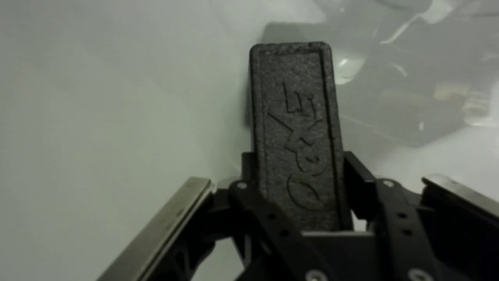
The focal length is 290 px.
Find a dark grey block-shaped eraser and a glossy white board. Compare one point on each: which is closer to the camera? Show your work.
Dark grey block-shaped eraser: at (296, 116), depth ≈ 15.5 cm
Glossy white board: at (117, 116), depth ≈ 23.6 cm
Comparison: 15.5 < 23.6
Closer to the camera: dark grey block-shaped eraser
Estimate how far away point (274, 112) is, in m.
0.156
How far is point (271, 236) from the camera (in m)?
0.086
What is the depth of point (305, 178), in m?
0.147
